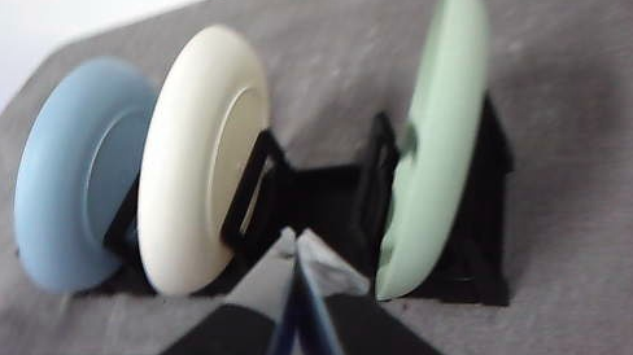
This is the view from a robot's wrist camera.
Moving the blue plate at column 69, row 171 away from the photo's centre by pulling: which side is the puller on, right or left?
left
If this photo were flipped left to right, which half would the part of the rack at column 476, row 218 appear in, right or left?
left
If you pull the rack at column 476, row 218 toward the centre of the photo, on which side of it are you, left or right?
left
